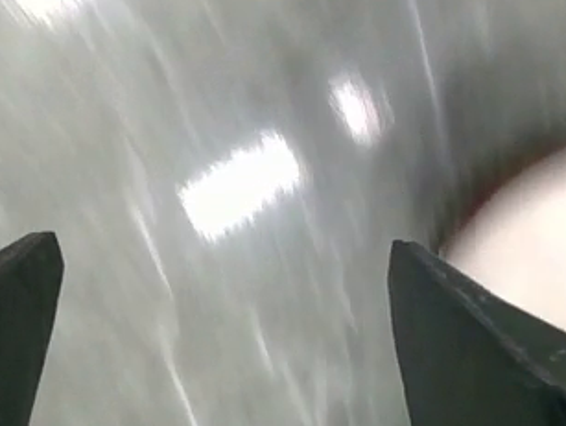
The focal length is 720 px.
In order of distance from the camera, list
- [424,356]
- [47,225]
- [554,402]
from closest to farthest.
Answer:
[554,402] < [424,356] < [47,225]

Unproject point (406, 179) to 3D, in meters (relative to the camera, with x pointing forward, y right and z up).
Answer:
(0.315, 0.053, 0.015)

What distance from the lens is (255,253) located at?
326 mm

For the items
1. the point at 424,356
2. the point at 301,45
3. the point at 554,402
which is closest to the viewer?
the point at 554,402

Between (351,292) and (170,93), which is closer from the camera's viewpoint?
(170,93)

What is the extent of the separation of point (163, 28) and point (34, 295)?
18.1 cm

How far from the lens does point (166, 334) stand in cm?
34.1

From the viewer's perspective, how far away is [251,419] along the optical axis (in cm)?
35.8

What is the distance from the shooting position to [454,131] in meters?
0.308

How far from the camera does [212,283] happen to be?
331 mm

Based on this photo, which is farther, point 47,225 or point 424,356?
point 47,225

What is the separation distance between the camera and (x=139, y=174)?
31.2cm

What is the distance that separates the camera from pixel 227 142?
0.307 metres

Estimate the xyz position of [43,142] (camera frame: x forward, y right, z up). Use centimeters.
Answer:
(30.6, -10.3, 3.0)

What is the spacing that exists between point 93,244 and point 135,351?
5.7 centimetres

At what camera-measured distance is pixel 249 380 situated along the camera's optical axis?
350 millimetres

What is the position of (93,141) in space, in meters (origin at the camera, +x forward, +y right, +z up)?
(0.306, -0.082, 0.031)

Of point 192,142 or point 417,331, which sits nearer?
point 417,331

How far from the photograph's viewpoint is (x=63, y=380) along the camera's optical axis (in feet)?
1.145

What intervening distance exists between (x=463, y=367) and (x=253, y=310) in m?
0.242

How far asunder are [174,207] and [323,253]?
0.070 m

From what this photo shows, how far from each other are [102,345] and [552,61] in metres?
0.237

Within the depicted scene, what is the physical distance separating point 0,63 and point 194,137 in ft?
0.283
